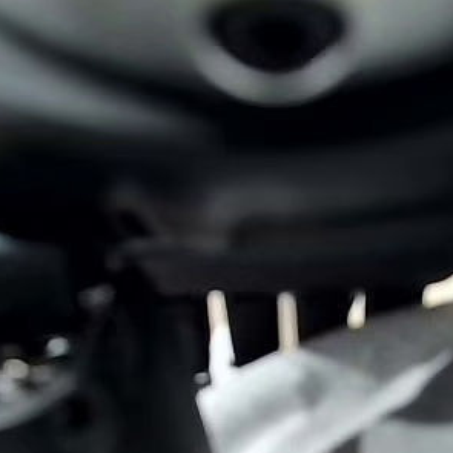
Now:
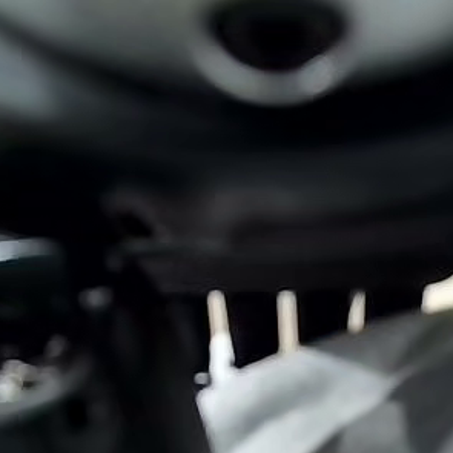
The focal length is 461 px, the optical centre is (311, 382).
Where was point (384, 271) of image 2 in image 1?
on the gripper
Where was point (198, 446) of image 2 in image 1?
on the gripper
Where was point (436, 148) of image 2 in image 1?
on the gripper
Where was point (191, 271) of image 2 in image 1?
on the gripper
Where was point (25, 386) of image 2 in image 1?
on the gripper
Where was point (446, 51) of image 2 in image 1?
on the gripper
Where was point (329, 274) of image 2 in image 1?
on the gripper
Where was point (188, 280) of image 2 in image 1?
on the gripper
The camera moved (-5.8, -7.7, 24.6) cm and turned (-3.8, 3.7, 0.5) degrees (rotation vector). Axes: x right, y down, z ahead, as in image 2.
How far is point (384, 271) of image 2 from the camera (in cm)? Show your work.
Match in image 1: it moves with the camera, so can't triangulate
Depth ≈ 7.4 cm
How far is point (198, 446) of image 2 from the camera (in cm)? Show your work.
Match in image 1: it moves with the camera, so can't triangulate
Depth ≈ 7.5 cm
